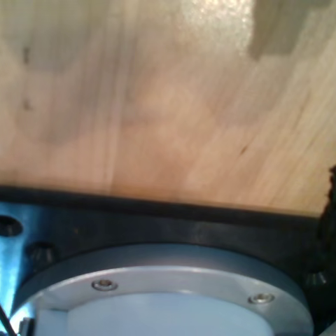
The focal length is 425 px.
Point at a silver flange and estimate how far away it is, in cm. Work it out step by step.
Pixel: (171, 288)
Edge pixels: (22, 290), (300, 290)
Span in the image = 300 - 22 = 278 px
Actual span ≈ 9.8 cm
Depth = focal length · actual span / span in the image = 425 · 9.8 / 278 = 15.0 cm
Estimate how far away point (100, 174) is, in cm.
12.8
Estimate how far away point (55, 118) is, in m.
0.11
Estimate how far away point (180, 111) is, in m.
0.11
